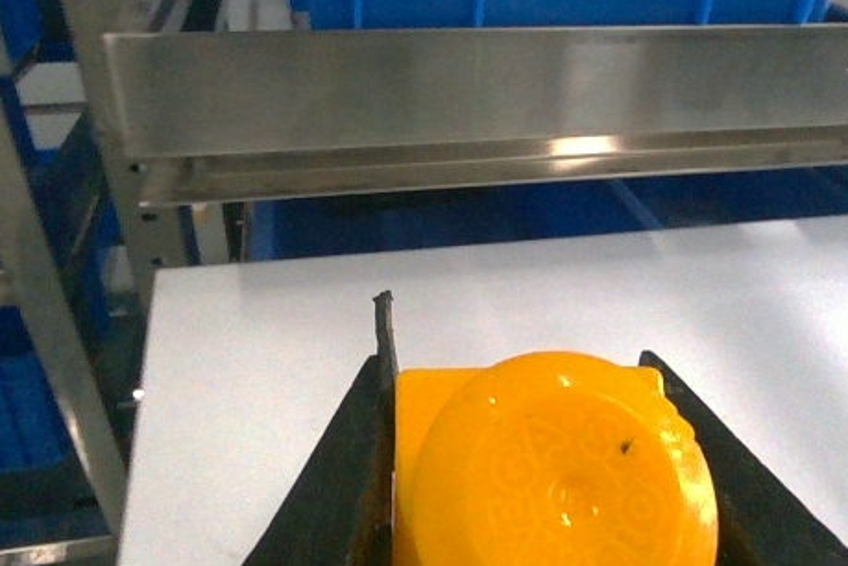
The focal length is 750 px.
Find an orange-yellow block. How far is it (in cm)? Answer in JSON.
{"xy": [549, 507], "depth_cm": 6.5}
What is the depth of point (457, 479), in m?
0.067
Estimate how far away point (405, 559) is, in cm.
7.4
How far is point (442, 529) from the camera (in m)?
0.066
